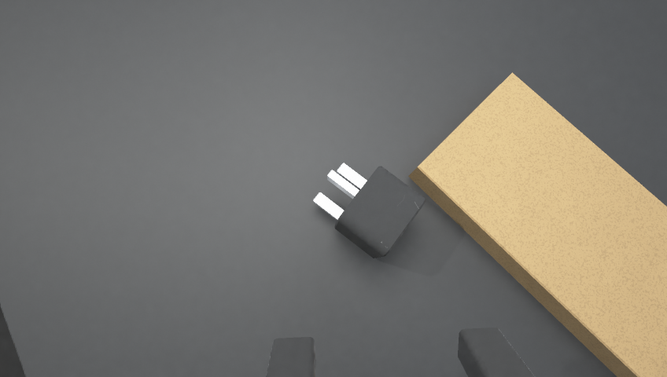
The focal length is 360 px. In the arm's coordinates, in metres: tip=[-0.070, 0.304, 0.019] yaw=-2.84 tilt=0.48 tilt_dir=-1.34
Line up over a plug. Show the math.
Plug: pixel (372, 208)
Going straight down, the gripper lands at: (352, 308)
Error right in the picture ~ 0.008 m
Error up in the picture ~ 0.051 m
Picture right, in the arm's axes = (cos(yaw), sin(yaw)) = (cos(-2.84), sin(-2.84)) = (-0.955, -0.297)
Picture up, in the arm's axes = (-sin(yaw), cos(yaw)) = (0.297, -0.955)
Move = error right * picture right + error up * picture up = 0.008 * (-0.955, -0.297) + 0.051 * (0.297, -0.955) = (0.008, -0.051) m
Goal = tip + move = (-0.070, 0.304) + (0.008, -0.051) = (-0.062, 0.253) m
Distance to move = sqrt(0.008**2 + (-0.051)**2) = 0.052 m
Lined up already (within 0.02 m)? 0.052 >= 0.02, so no
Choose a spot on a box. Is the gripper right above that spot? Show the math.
Box: pixel (560, 223)
Going straight down, the gripper lands at: (352, 308)
Error right in the picture ~ 0.114 m
Error up in the picture ~ 0.041 m
Picture right, in the arm's axes = (cos(yaw), sin(yaw)) = (cos(-2.84), sin(-2.84)) = (-0.955, -0.297)
Picture up, in the arm's axes = (-sin(yaw), cos(yaw)) = (0.297, -0.955)
Move = error right * picture right + error up * picture up = 0.114 * (-0.955, -0.297) + 0.041 * (0.297, -0.955) = (-0.097, -0.073) m
Goal = tip + move = (-0.070, 0.304) + (-0.097, -0.073) = (-0.167, 0.231) m
Distance to move = sqrt((-0.097)**2 + (-0.073)**2) = 0.121 m
Lined up (within 0.02 m)? 0.121 >= 0.02, so no
